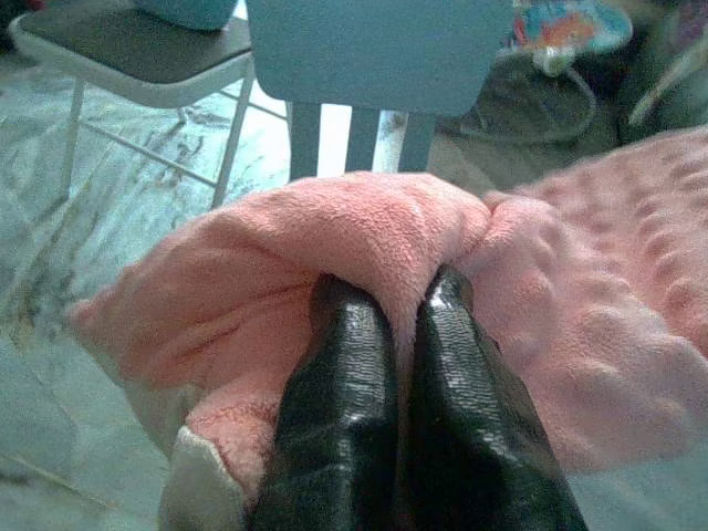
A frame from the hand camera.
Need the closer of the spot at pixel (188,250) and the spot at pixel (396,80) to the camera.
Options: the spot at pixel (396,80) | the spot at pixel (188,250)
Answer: the spot at pixel (188,250)
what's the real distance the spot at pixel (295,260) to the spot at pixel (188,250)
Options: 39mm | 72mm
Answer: 39mm
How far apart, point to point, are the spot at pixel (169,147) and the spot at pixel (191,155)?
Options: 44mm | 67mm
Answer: 67mm
